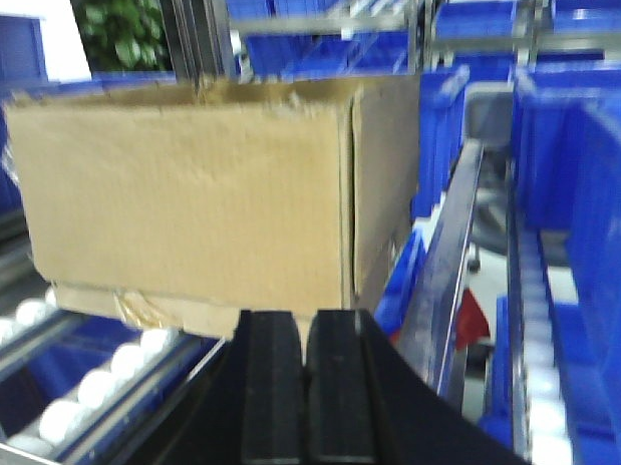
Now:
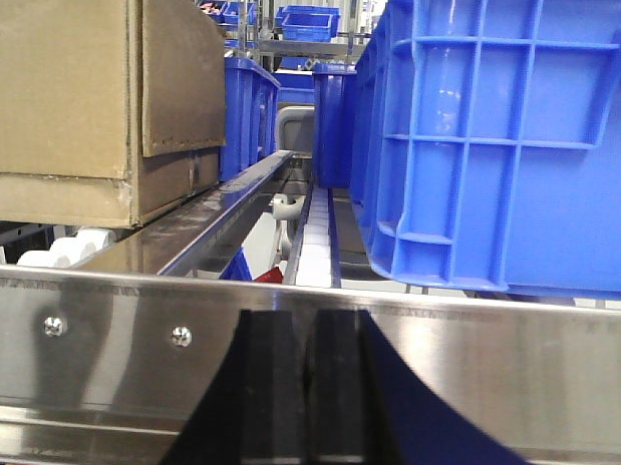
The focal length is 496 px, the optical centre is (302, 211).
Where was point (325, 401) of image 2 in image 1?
on the gripper
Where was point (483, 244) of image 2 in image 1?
out of view
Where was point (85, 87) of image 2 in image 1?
[301, 238]
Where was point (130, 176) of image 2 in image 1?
hidden
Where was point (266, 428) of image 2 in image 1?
on the gripper
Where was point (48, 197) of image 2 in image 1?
hidden
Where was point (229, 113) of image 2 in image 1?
[421, 152]
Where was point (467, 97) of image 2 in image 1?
out of view
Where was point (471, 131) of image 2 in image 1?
out of view
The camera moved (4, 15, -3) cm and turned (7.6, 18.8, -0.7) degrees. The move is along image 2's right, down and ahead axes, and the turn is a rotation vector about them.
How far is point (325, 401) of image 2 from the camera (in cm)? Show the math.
Match in image 1: it moves with the camera, so can't triangulate
Depth by eye: about 8.3 cm
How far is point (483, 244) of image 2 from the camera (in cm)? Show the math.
Match in image 1: out of view, so can't triangulate
Depth by eye: about 27.4 cm
